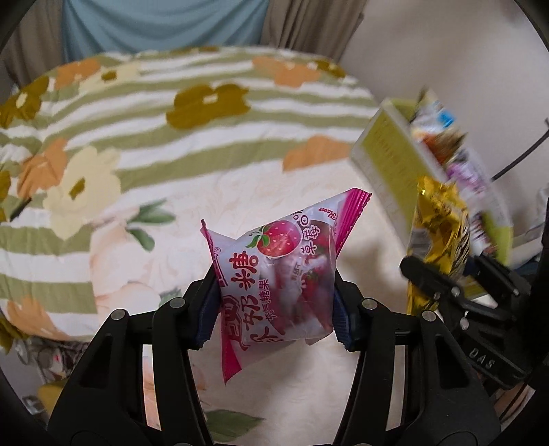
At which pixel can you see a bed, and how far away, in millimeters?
<137, 144>, 473 millimetres
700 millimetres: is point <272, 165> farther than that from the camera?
No
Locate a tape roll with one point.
Tape roll not found
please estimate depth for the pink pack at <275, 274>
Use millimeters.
96
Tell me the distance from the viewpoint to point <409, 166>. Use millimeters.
238
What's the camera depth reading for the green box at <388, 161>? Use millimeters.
272
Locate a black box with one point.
Not found
